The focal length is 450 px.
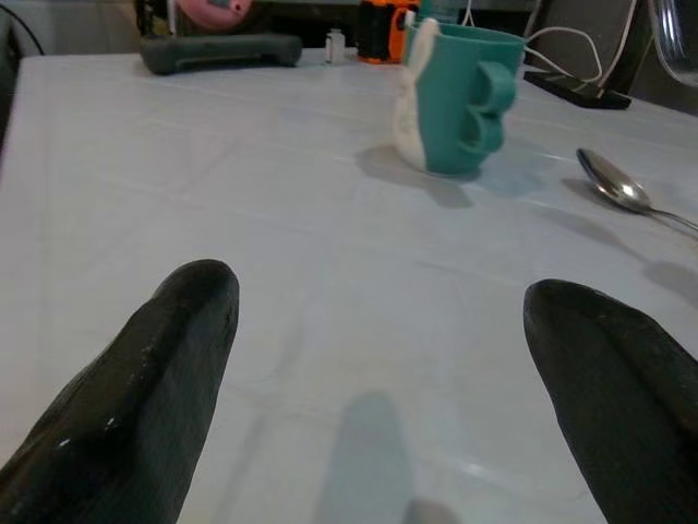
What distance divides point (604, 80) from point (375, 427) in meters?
0.82

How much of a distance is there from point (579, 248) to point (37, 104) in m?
0.46

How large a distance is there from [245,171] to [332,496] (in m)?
0.23

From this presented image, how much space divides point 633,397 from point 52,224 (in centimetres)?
27.4

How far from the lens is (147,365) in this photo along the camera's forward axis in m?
0.06

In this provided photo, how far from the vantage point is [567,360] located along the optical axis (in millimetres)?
83

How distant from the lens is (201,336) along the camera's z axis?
0.08m

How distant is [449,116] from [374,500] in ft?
0.76

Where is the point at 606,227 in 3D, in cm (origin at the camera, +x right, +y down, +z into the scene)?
(16.6, -2.4, 28.6)

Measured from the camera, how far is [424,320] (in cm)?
19.9

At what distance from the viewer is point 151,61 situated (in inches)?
19.06

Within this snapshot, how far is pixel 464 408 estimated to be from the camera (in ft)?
0.54

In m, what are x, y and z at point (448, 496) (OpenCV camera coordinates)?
(0.030, 0.072, 0.137)

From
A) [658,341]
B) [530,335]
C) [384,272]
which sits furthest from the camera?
[384,272]

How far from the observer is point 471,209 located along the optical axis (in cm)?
29.0

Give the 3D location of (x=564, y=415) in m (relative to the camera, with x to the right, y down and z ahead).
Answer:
(0.041, 0.029, 0.085)

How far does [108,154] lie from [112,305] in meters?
0.17

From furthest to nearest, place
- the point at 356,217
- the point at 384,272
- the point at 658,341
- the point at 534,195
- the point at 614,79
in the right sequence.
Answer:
the point at 614,79 > the point at 534,195 > the point at 356,217 > the point at 384,272 > the point at 658,341

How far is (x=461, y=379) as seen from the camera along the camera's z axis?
174 mm

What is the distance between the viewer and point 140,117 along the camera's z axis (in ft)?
1.26

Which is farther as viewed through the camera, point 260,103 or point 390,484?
point 260,103

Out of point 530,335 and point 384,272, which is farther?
point 384,272

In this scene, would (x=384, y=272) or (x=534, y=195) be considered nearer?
(x=384, y=272)
